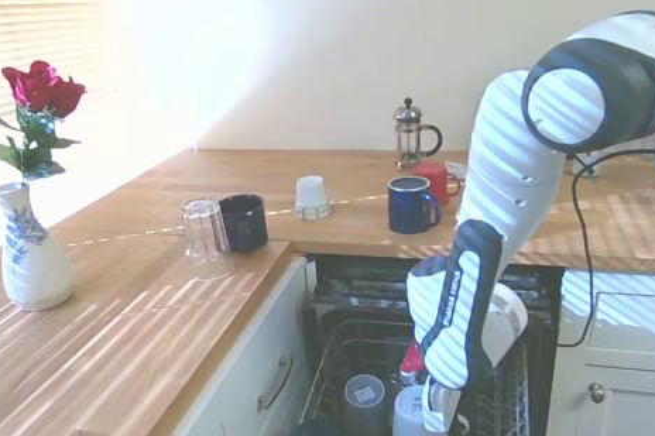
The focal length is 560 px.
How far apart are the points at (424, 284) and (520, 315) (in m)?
0.14
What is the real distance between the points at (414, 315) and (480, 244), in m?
0.22
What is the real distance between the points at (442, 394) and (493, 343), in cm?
17.9
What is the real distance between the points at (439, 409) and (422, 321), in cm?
13.7
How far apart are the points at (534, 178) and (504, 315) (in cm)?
21.8
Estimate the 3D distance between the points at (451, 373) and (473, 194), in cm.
24.5
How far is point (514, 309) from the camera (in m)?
0.79
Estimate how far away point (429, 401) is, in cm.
84.4
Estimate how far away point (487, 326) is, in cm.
70.5
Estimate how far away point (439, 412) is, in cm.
85.0
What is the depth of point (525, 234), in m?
0.67
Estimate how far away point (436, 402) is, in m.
0.85
